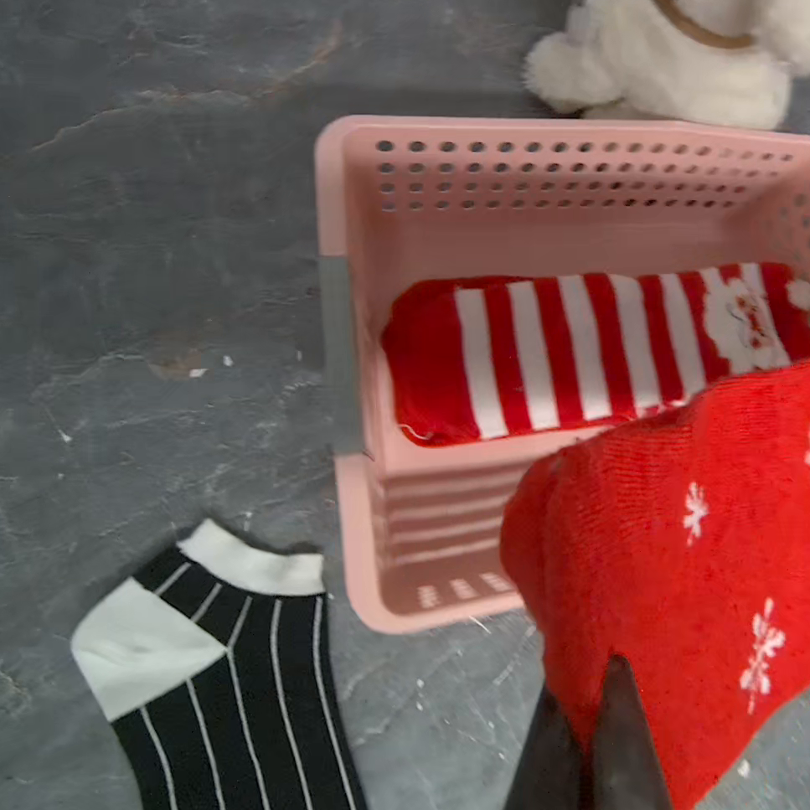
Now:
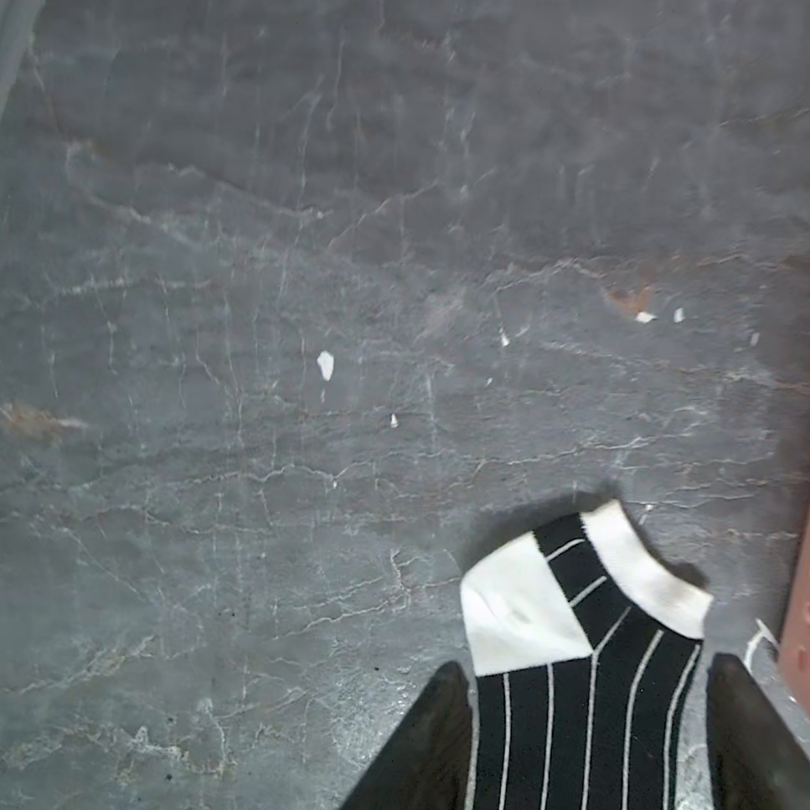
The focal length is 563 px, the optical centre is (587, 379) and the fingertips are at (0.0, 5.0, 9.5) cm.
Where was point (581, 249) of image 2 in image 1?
[120, 341]
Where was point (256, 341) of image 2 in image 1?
out of view
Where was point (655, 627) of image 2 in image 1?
[274, 600]
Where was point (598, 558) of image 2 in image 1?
[207, 571]
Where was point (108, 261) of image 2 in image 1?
out of view
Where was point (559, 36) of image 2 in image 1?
[48, 190]
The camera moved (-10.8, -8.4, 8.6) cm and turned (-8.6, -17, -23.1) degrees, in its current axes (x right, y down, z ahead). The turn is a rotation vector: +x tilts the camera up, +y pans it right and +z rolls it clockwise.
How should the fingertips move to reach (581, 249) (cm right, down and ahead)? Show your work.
In image 1: (120, 341)
Lens distortion: small
Corrected for the turn = (120, 341) rotated by (8.6, 17, 23.1) degrees = (395, 141)
Shift in x = 395 − 581 = -186 px
Pixels from centre = 395 − 587 = -192 px
Depth = (focal length × move right − pixels from centre × move ahead) ÷ shift = (563 × (-10.8) − (-192) × 8.6) ÷ (-186) = (-6080.4 − (-1651.2)) ÷ (-186) = -4429.2 ÷ (-186) = 23.8 cm
Right of the camera ≈ -0.3 cm
Down from the camera ≈ -5.1 cm
From the fingertips = (right, down, depth) − fingertips = (-0.3, -5.1, 23.8) − (0.0, 5.0, 9.5) = (-0.3, -10.1, 14.3) cm
Between the fingers? no
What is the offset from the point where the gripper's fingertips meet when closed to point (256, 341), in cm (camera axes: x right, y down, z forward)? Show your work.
In image 1: out of view, so can't triangulate
Depth ≈ 22.6 cm
Right of the camera = (x − centre x) × depth ÷ focal length = (256 − 587) × 22.6 ÷ 563 = -13.3 cm
Down from the camera = (y − centre y) × depth ÷ focal length = (341 − 379) × 22.6 ÷ 563 = -1.5 cm
From the fingertips = (right, down, depth) − fingertips = (-13.3, -1.5, 22.6) − (0.0, 5.0, 9.5) = (-13.3, -6.5, 13.1) cm
Between the fingers? no
